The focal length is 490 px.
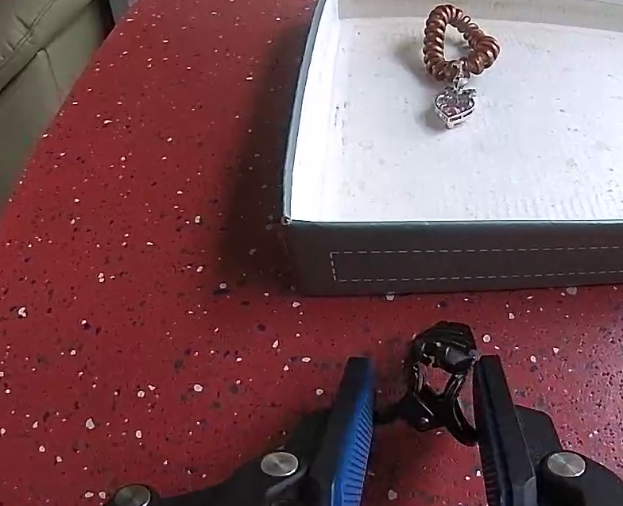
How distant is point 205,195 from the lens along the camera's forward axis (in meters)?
0.204

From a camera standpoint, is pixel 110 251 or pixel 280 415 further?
pixel 110 251

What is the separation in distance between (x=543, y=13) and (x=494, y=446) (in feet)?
0.930

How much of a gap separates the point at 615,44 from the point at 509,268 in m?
0.213

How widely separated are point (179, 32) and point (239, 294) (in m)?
0.229

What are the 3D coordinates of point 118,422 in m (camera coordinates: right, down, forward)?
(-0.066, 0.055, 0.147)

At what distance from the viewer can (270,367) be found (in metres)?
0.152

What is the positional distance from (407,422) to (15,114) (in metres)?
0.846

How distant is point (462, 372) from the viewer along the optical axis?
11.9 cm

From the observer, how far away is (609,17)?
0.825ft

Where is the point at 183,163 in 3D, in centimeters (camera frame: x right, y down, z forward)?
(-6.0, -4.0, 21.9)

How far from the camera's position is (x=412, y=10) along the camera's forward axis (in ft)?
0.902

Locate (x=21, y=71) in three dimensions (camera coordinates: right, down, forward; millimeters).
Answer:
(-492, -282, 663)

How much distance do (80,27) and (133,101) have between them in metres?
0.751

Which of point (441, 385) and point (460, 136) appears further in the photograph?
point (460, 136)

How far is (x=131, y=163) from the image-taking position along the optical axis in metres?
0.227

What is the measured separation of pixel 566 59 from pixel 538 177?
0.355ft

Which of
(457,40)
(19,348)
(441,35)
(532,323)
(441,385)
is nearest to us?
(441,385)

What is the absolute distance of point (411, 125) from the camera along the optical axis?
209 mm

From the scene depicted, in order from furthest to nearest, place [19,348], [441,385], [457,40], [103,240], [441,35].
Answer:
[457,40] → [441,35] → [103,240] → [19,348] → [441,385]

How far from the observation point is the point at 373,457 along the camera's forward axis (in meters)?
0.129

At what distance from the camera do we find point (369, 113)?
217 mm

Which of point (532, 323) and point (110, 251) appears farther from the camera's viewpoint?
point (110, 251)
